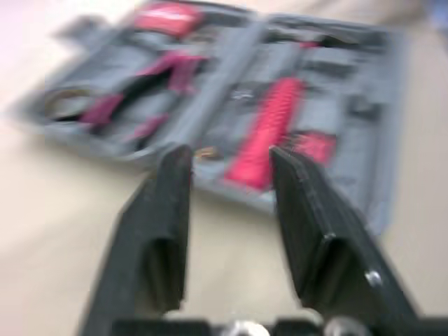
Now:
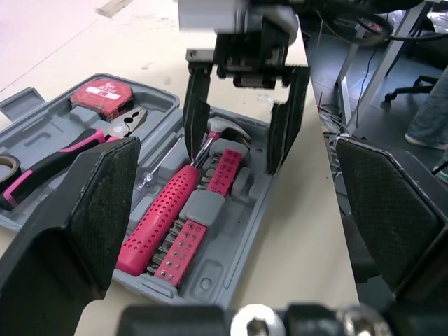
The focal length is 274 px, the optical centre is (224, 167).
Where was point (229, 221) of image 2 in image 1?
[351, 134]
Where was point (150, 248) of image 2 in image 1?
[271, 161]
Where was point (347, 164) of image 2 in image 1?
on the gripper
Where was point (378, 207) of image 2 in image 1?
on the gripper
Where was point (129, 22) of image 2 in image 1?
out of view
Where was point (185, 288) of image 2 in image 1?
hidden
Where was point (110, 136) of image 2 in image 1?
[187, 56]
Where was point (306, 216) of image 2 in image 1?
[445, 126]
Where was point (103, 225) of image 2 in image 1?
on the gripper
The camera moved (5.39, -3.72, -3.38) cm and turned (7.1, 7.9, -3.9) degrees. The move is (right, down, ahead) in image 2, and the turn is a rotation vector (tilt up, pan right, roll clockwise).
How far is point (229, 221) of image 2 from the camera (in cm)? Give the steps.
In image 1: (351, 134)
Lens distortion: small
Corrected for the turn = (351, 134) rotated by (-7.1, -7.9, 3.9) degrees = (308, 176)
Shift in x = 308 - 229 = 79 px
Pixels from centre = 308 - 224 = 84 px
Depth = (focal length * move right - pixels from centre * move ahead) / shift = (274 * 5.39 - 84 * (-3.38)) / 79 = (1476.86 - (-283.92)) / 79 = 1760.78 / 79 = 22.3 cm
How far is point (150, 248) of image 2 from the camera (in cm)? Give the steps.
In image 1: (271, 161)
Lens distortion: small
Corrected for the turn = (271, 161) rotated by (-7.1, -7.9, 3.9) degrees = (232, 197)
Shift in x = 232 - 150 = 82 px
Pixels from centre = 232 - 224 = 8 px
Depth = (focal length * move right - pixels from centre * move ahead) / shift = (274 * 5.39 - 8 * (-3.38)) / 82 = (1476.86 - (-27.04)) / 82 = 1503.9 / 82 = 18.3 cm
